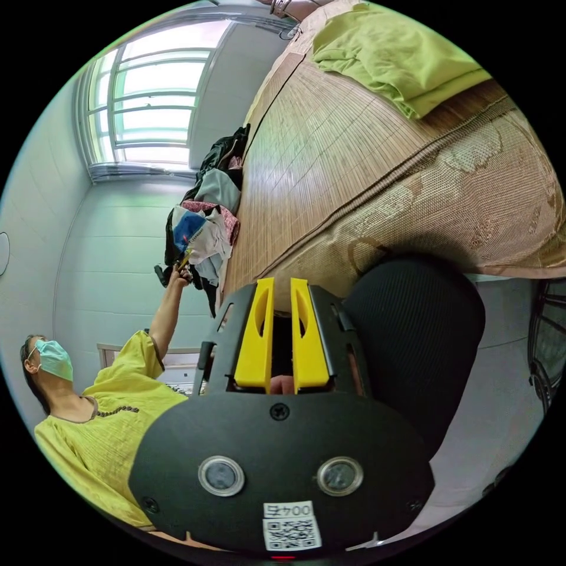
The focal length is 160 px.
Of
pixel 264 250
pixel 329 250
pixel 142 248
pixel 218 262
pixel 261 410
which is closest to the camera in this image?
pixel 261 410

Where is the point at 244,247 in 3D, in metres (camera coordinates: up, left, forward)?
(0.143, 0.140, 0.569)

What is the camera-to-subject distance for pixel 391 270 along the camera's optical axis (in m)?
0.133

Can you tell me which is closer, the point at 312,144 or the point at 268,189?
the point at 312,144

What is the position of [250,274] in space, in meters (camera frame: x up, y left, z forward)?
(0.038, 0.096, 0.470)

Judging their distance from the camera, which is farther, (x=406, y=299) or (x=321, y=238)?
(x=321, y=238)

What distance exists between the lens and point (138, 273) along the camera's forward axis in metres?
1.880

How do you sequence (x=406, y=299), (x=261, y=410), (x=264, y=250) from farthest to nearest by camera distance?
(x=264, y=250) > (x=406, y=299) > (x=261, y=410)

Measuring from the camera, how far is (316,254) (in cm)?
21.1

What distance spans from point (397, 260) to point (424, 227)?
4.1 centimetres

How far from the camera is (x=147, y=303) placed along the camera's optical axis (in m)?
1.882

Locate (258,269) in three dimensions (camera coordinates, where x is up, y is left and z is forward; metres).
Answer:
(0.045, 0.062, 0.401)

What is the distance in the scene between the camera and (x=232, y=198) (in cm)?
77.4

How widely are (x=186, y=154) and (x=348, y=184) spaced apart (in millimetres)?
3314

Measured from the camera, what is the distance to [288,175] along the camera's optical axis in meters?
0.286

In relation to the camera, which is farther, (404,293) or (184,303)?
(184,303)

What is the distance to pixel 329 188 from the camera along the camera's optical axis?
0.595 feet

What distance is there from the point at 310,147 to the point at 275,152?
0.685ft

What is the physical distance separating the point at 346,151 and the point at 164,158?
349.4 cm

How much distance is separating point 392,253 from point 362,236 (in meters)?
0.036

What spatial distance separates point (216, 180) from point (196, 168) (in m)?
2.362

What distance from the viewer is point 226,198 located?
780 mm

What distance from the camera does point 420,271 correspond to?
11.1 centimetres
